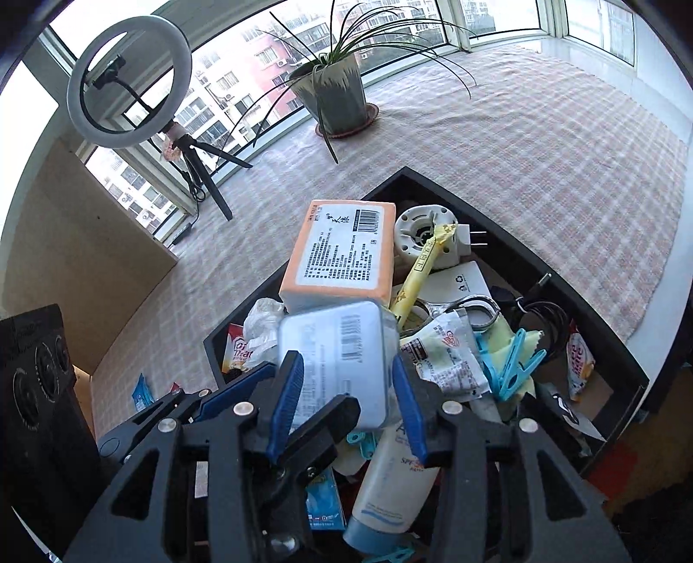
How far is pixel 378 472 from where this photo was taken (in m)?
0.14

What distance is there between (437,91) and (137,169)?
64.4 cm

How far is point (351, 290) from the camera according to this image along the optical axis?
0.19m

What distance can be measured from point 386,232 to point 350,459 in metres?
0.18

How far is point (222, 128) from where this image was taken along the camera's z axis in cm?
48.7

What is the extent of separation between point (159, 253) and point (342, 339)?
0.48 metres

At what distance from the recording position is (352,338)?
138 millimetres

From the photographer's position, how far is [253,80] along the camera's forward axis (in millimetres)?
440

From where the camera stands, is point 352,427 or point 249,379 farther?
point 249,379

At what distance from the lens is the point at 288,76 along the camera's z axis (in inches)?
14.32

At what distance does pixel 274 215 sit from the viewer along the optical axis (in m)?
0.40

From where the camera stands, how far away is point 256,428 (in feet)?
0.23

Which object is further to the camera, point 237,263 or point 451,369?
point 237,263

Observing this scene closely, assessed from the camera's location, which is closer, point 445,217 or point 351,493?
point 351,493

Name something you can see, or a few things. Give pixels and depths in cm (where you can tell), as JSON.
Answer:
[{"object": "tray", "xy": [498, 224]}, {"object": "orange box", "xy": [341, 255], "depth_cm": 20.8}, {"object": "tin", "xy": [337, 346], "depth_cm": 13.7}]

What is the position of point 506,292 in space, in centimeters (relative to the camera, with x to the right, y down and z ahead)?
(14.3, 0.3, 21.0)

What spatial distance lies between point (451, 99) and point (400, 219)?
378mm

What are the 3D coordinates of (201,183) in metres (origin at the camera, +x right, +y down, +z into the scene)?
(-0.320, -0.231, 0.494)
